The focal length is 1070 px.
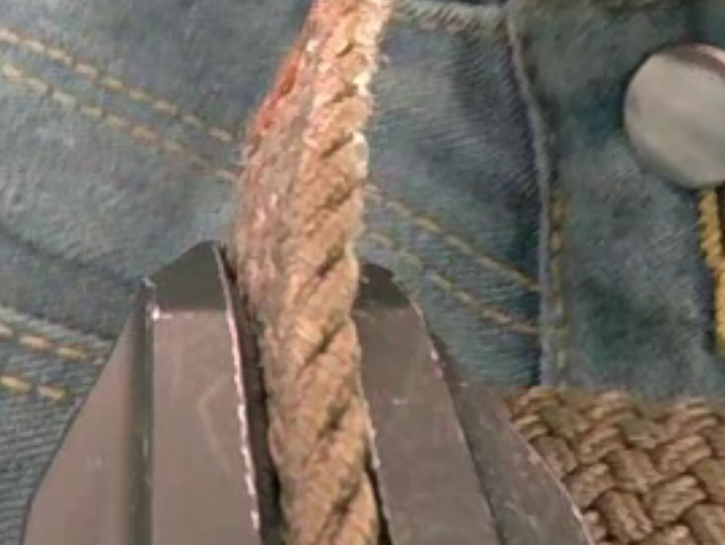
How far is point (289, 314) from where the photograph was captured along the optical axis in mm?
69

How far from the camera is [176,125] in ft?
0.449

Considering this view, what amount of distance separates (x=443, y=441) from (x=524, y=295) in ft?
0.219

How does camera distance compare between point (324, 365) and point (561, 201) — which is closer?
point (324, 365)

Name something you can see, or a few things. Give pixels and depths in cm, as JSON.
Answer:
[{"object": "braided belt", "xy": [332, 379], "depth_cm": 6.7}]

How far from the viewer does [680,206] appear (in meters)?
0.127

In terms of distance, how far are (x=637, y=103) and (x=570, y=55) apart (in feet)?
0.037

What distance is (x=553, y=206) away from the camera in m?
0.135

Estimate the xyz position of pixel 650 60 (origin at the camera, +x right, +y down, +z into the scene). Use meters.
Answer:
(0.032, -0.024, 0.127)

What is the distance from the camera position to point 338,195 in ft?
0.238

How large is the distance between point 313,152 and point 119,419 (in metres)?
0.022

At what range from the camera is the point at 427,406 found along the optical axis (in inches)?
2.78

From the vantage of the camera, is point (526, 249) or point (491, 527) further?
point (526, 249)

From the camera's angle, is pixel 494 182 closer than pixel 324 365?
No

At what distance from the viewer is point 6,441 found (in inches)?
4.45

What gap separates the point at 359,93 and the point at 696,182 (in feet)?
0.202

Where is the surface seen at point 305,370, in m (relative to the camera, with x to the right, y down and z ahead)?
(-0.004, 0.006, 0.067)

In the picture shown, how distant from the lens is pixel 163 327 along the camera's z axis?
72mm
